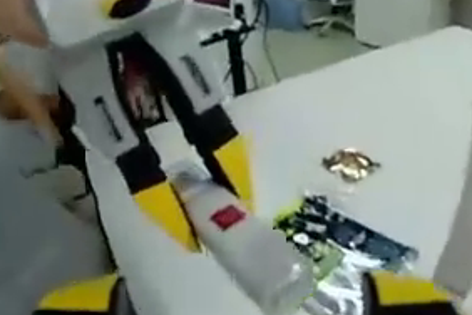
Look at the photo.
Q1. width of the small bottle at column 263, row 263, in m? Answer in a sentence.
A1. The width across the small bottle at column 263, row 263 works out to 0.029 m.

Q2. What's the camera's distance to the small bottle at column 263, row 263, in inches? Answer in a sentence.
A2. The camera is separated from the small bottle at column 263, row 263 by 5.6 in.

